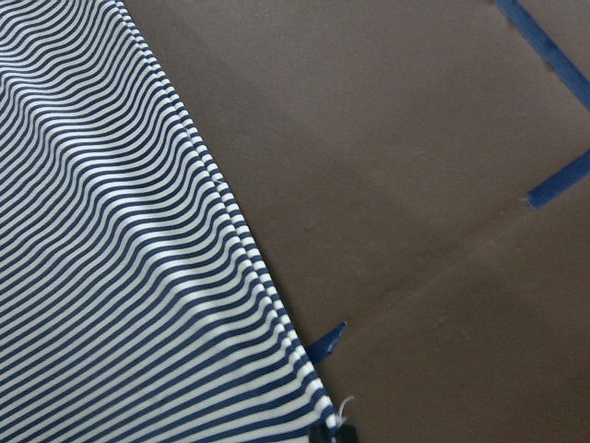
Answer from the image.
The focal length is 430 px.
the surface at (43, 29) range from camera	29.2 cm.
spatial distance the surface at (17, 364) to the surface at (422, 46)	30.6 cm.
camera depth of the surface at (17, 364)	25.7 cm.
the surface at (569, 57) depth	23.2 cm.
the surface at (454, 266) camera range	23.1 cm.
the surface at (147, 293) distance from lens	23.6 cm.
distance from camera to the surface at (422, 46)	24.7 cm.
